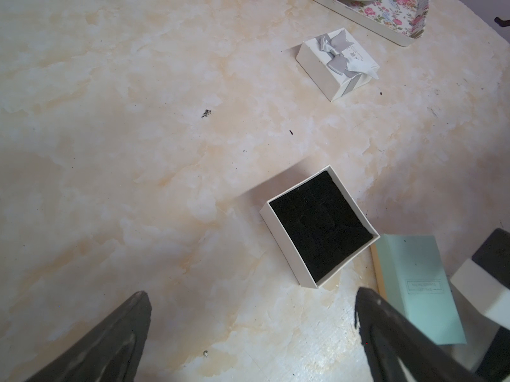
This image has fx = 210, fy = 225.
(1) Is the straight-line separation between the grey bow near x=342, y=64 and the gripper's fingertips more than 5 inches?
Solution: yep
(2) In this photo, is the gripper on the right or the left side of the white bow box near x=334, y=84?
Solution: left
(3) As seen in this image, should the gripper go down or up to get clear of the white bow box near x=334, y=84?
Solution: down
